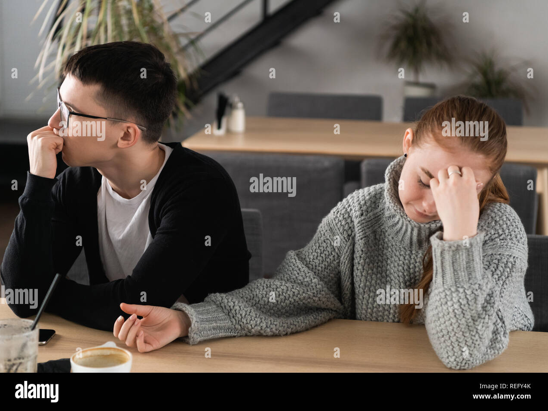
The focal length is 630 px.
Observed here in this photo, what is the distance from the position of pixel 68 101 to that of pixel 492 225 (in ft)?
3.02

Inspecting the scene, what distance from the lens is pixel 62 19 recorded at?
14.3ft

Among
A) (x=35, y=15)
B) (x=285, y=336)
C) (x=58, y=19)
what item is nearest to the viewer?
(x=285, y=336)

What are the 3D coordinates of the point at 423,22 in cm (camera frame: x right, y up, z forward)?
(124, 151, 520)

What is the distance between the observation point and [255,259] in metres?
1.73

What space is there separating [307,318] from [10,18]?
4.80 metres

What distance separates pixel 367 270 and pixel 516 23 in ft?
15.4

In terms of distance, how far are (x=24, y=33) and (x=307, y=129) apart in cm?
303

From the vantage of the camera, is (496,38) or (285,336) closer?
(285,336)

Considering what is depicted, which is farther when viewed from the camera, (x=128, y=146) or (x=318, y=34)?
(x=318, y=34)

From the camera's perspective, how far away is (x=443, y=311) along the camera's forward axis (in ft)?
3.68

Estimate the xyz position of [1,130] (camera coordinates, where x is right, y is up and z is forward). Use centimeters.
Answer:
(-203, 56, 468)

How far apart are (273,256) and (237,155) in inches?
20.3

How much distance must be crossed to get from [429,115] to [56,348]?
0.86 meters

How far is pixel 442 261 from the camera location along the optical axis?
114 cm

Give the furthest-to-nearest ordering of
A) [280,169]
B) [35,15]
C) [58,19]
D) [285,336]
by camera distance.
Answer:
[35,15], [58,19], [280,169], [285,336]

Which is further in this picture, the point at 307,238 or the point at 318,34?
the point at 318,34

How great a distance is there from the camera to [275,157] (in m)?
2.42

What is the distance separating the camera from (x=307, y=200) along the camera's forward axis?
2.51 metres

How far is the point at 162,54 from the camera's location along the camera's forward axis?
1449mm

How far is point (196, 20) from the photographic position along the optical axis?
216 inches

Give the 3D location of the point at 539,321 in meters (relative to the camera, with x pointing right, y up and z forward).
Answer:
(0.64, -0.28, 1.52)

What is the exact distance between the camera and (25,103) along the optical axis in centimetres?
527
